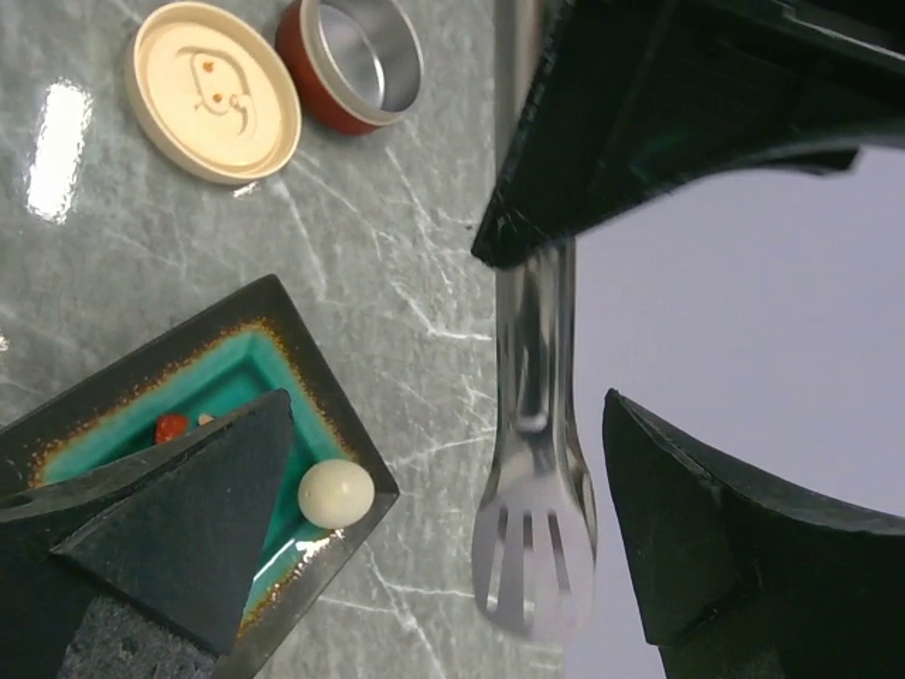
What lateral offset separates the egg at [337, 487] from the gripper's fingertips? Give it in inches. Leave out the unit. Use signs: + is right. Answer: -3.2
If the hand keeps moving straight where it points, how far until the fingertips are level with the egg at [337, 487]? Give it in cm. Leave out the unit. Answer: 8.3
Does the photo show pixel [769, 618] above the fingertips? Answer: no
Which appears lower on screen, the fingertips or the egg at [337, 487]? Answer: the egg at [337, 487]
